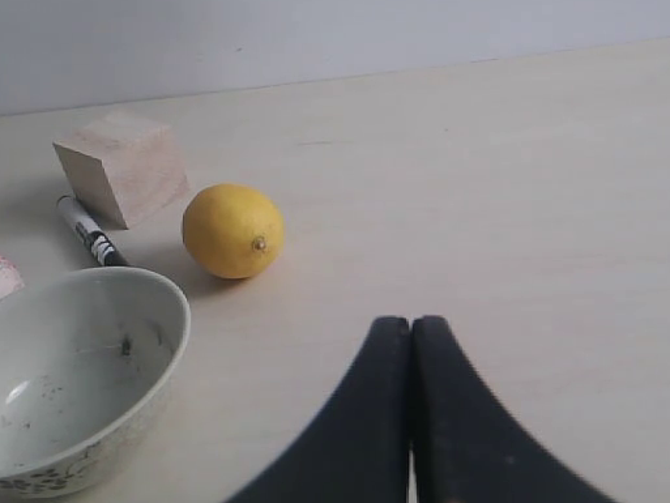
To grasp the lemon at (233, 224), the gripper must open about 0.061 meters.
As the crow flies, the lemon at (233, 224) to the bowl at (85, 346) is 0.103 meters.
